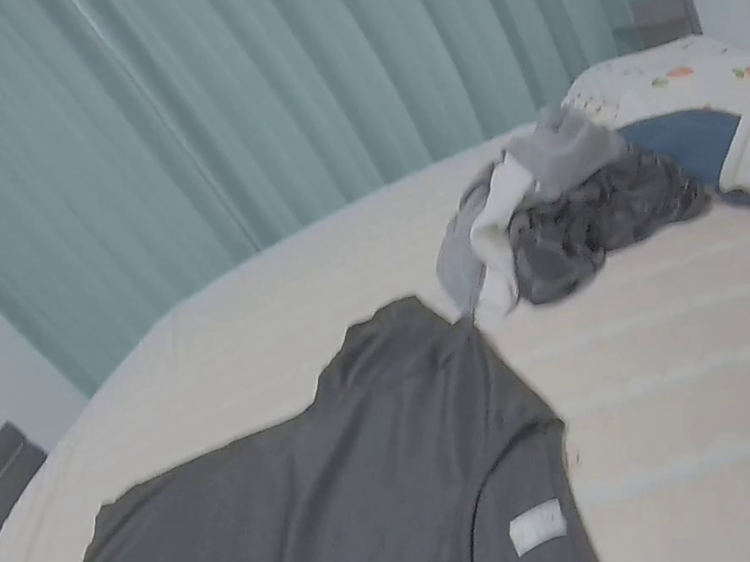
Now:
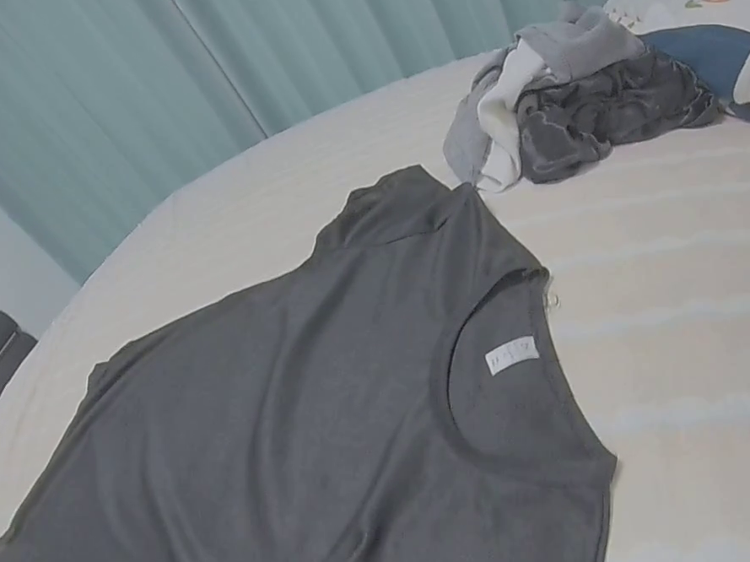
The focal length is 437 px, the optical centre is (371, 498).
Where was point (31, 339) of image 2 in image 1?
[39, 453]
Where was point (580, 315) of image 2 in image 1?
[603, 471]
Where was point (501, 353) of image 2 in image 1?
[526, 525]
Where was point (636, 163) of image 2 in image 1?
[633, 273]
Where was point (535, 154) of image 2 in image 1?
[532, 276]
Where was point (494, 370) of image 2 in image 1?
[521, 549]
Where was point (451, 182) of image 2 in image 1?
[450, 313]
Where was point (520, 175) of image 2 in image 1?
[518, 298]
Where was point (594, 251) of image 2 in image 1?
[607, 388]
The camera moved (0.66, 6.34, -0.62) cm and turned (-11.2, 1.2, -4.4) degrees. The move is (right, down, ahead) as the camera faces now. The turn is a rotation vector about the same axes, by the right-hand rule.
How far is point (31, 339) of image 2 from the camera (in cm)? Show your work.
Same point in image 1: (39, 453)
Lens distortion: too large to triangulate
Depth ≈ 200.2 cm
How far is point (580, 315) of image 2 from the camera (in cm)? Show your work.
Same point in image 1: (603, 471)
Lens distortion: too large to triangulate
Depth ≈ 25.4 cm
